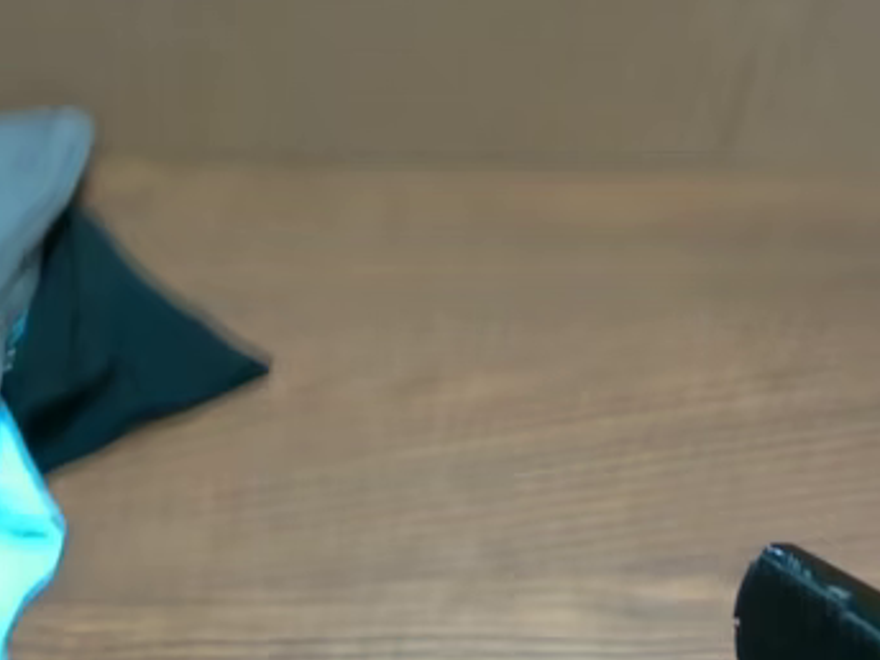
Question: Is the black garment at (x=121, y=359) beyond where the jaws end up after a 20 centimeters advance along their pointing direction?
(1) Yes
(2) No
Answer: 1

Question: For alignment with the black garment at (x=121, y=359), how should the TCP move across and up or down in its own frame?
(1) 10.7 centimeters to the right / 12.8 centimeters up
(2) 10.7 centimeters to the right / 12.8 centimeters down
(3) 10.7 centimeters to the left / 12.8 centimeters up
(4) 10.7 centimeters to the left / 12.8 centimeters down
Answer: 4

